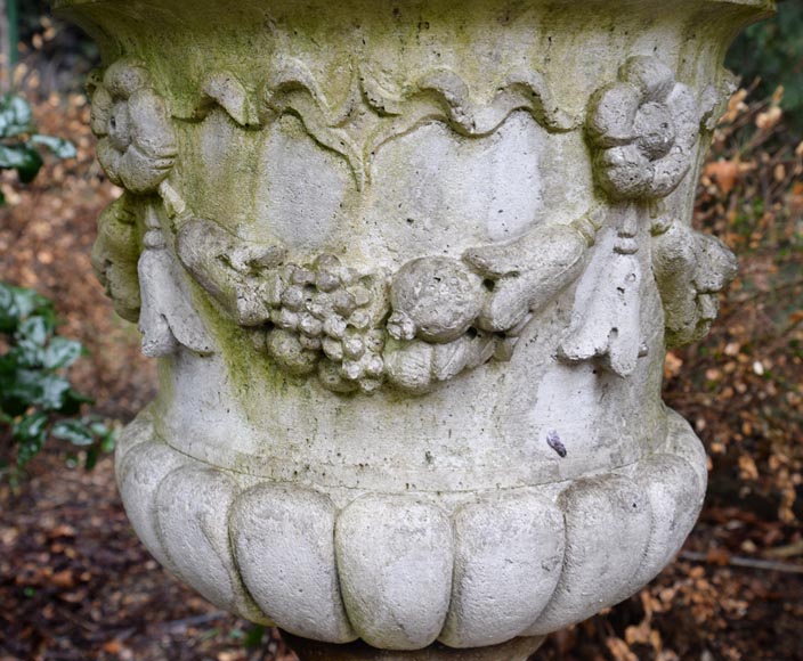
The estimated depth of the carved fruit at pixel x=437, y=298 from the camera is 33.7 inches.
The vector from the carved rosette flower at pixel x=642, y=131 to the gadrooned lower bowl at pixel x=413, y=547 has a length of 12.1 inches.
The camera depth at the carved rosette flower at pixel x=642, y=131 is 34.8 inches.
Point x=599, y=312 lies at roughly 36.3 inches from the camera.
The distance between the lens and the gadrooned lower bowl is 34.8 inches.
